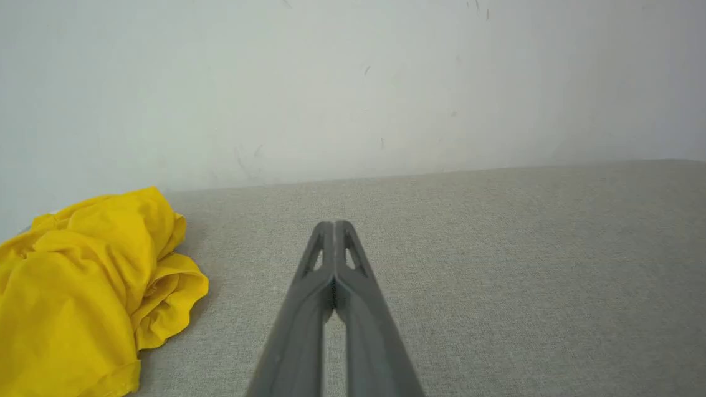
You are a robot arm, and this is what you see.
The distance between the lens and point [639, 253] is 0.295 metres.
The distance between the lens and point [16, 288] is 0.203 metres.
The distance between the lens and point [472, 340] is 0.225 metres.
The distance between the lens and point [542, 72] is 0.518 metres.
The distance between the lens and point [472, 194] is 0.397 metres.
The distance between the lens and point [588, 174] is 0.440 metres.
